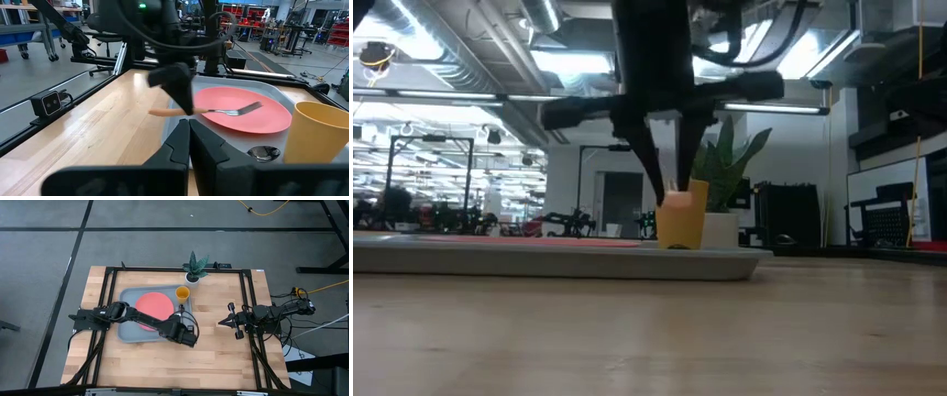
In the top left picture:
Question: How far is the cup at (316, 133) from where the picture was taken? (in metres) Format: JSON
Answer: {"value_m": 0.247}

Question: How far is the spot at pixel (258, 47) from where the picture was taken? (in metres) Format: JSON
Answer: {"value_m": 5.257}

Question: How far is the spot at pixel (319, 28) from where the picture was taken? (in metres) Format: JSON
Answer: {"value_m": 4.601}

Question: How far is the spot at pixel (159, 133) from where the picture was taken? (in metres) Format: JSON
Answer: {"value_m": 0.373}

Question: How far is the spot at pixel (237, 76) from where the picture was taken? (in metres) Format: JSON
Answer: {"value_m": 0.747}

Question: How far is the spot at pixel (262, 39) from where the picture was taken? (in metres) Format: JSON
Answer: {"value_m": 4.882}

